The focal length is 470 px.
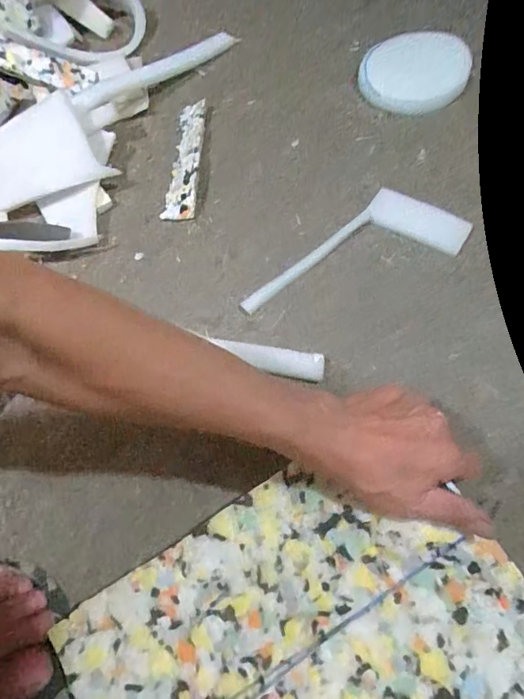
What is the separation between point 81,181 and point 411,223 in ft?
1.30

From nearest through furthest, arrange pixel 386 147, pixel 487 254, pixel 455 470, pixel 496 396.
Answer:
1. pixel 455 470
2. pixel 496 396
3. pixel 487 254
4. pixel 386 147

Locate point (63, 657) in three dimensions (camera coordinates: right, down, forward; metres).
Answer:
(-0.140, 0.217, 0.333)

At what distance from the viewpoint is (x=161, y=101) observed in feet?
2.19

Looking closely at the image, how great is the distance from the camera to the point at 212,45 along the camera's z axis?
703mm

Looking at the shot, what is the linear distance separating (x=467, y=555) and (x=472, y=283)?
0.29 m

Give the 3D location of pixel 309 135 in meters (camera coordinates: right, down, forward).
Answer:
(0.063, -0.287, 0.635)

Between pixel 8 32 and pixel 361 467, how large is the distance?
714 millimetres

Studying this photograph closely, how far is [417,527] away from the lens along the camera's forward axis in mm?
341

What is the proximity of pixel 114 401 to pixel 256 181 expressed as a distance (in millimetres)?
427

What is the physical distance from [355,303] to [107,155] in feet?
1.20

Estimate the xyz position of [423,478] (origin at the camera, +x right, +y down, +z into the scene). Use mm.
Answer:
(110, 88, 321)

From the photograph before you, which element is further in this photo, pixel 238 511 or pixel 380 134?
pixel 380 134

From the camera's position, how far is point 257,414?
29.4 cm

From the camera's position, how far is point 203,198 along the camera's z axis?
571mm

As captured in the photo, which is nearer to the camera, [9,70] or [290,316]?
[290,316]

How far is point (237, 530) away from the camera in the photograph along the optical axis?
0.36 metres

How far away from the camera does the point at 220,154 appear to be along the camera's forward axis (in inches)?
24.88

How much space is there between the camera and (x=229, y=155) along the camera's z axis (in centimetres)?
63.9

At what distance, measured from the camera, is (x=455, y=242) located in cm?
53.5

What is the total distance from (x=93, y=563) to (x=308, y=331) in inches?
11.46

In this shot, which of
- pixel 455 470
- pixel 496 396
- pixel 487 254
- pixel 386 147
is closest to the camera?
pixel 455 470
